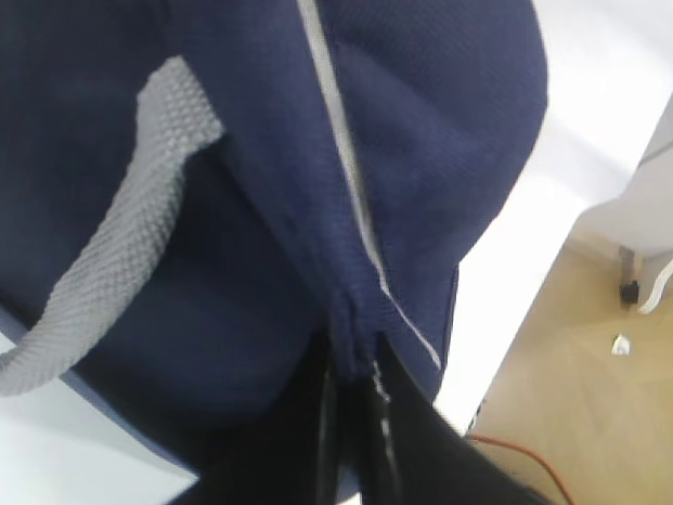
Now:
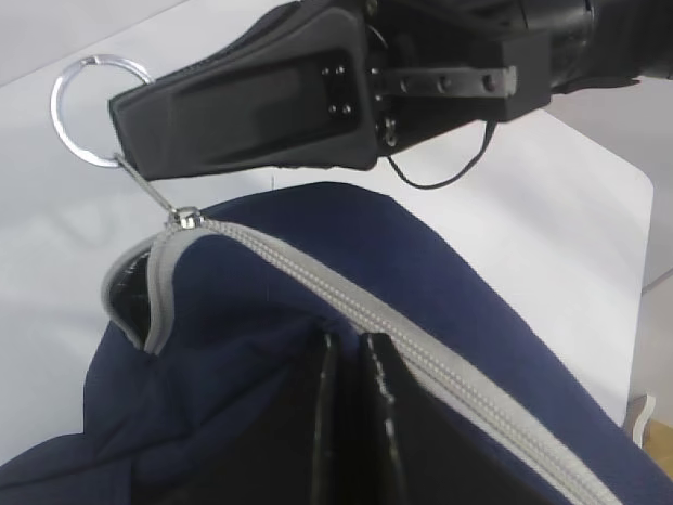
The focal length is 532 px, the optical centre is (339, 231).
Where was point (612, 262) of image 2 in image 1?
[666, 46]
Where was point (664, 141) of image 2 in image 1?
out of view
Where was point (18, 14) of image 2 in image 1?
out of view
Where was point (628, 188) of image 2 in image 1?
out of view
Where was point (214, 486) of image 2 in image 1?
on the gripper
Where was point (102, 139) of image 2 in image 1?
out of view
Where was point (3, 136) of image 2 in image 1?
out of view
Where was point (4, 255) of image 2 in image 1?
out of view
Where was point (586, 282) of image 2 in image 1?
[629, 60]
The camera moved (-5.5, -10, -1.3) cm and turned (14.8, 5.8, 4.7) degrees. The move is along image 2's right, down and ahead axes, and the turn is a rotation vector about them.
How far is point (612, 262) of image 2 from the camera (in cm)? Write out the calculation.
Same point in image 1: (666, 46)
Lens distortion: small
Without the rotation = (666, 46) rotated by (-14.8, -5.8, -4.7) degrees = (571, 175)
Disparity in y = 175 − 262 = -87 px
Pixels from centre = 175 − 231 = -56 px
Depth = (focal length × move down − pixels from centre × move ahead) ÷ disparity = (532 × (-10) − (-56) × (-1.3)) ÷ (-87) = (-5320 − 72.8) ÷ (-87) = -5392.8 ÷ (-87) = 62.0 cm
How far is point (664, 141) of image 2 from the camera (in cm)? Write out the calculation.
Same point in image 1: out of view, so can't triangulate
Depth by eye ≈ 76.3 cm
